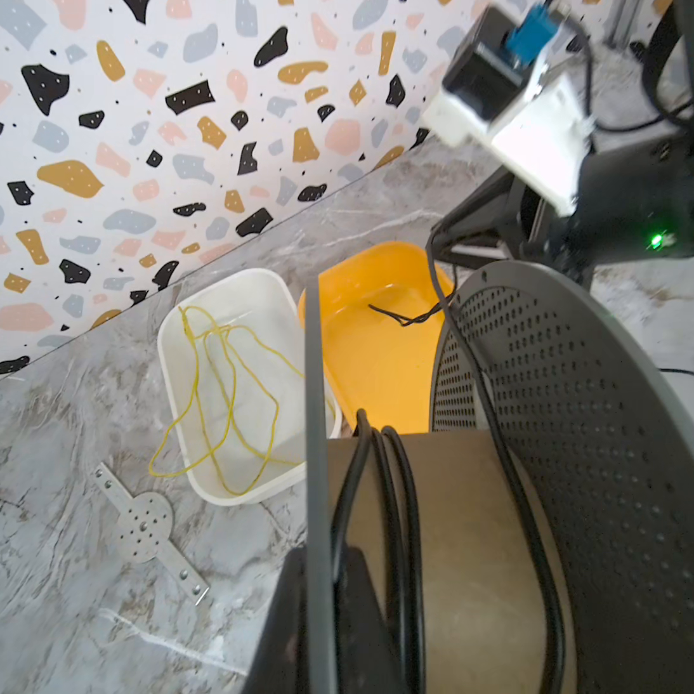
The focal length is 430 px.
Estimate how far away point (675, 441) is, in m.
0.07
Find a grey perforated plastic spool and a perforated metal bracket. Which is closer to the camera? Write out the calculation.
Grey perforated plastic spool: at (682, 623), depth ~ 7.2 cm
Perforated metal bracket: at (145, 512), depth ~ 46.7 cm
Compare the depths: 7.2 < 46.7
Closer to the camera: grey perforated plastic spool
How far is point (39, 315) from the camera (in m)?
0.58
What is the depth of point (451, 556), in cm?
10.8
